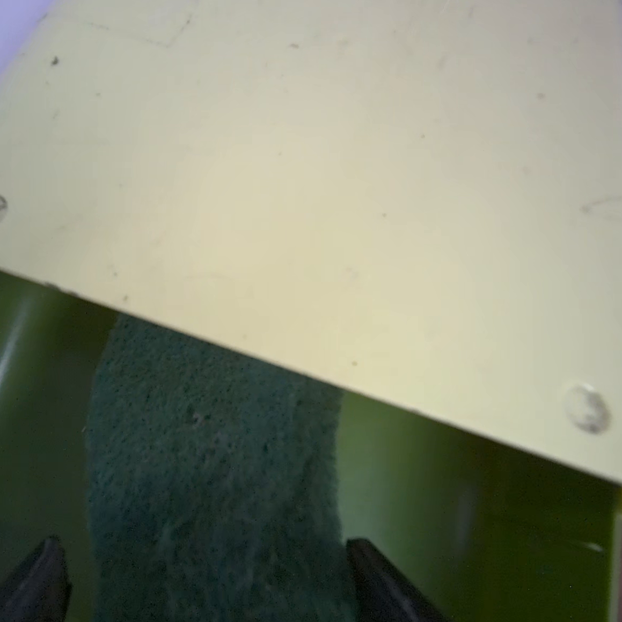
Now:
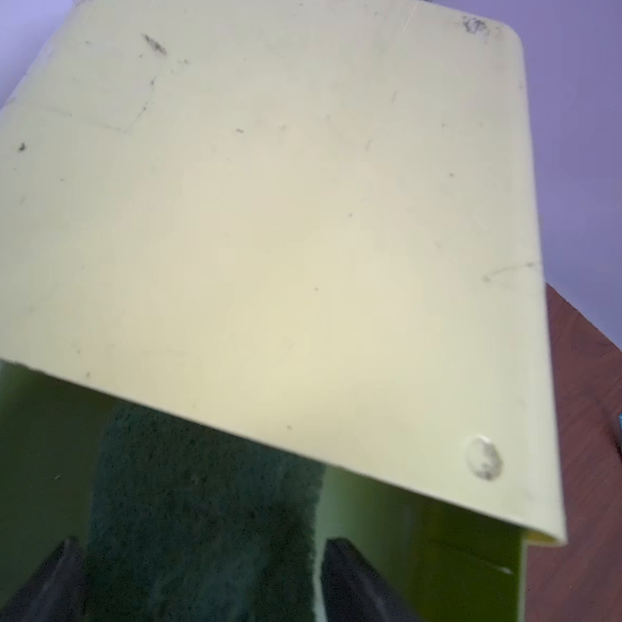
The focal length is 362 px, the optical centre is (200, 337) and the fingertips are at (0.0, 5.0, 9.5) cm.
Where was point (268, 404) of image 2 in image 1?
[327, 337]
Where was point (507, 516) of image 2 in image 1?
[617, 475]
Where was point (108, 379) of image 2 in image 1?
[147, 304]
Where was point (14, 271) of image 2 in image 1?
[52, 189]
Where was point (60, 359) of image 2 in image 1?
[95, 282]
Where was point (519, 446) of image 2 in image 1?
out of view
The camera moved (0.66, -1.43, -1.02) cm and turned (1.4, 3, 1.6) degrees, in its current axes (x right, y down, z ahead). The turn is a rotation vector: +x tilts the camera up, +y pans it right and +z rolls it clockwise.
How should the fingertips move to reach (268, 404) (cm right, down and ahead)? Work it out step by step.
Match in image 1: (327, 337)
Lens distortion: small
Without the rotation = (327, 337) rotated by (-1.4, -3, -1.6) degrees = (306, 343)
Shift in y = 343 - 404 = -61 px
Pixels from centre = 343 - 337 = 6 px
Depth = (focal length * move down - pixels from centre * move ahead) / shift = (362 * (-1.43) - 6 * (-1.02)) / (-61) = (-517.66 - (-6.12)) / (-61) = -511.54 / (-61) = 8.4 cm
Right of the camera ~ 1.6 cm
Down from the camera ~ 1.4 cm
Offset = (right, down, depth) - fingertips = (1.6, 1.4, 8.4) - (0.0, 5.0, 9.5) = (1.6, -3.6, -1.1) cm
Between the fingers? no
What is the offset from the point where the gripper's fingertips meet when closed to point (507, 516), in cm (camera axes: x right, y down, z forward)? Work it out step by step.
Match in image 1: (617, 475)
Lens distortion: small
Without the rotation = (617, 475) rotated by (-1.4, -3, -1.6) degrees = (582, 466)
Shift in x = 582 - 507 = 75 px
Pixels from centre = 582 - 200 = 382 px
Depth = (focal length * move right - pixels from centre * move ahead) / shift = (362 * 0.66 - 382 * (-1.02)) / 75 = (238.92 - (-389.64)) / 75 = 628.56 / 75 = 8.4 cm
Right of the camera ~ 7.2 cm
Down from the camera ~ 3.9 cm
Offset = (right, down, depth) - fingertips = (7.2, 3.9, 8.4) - (0.0, 5.0, 9.5) = (7.2, -1.1, -1.1) cm
Between the fingers? no
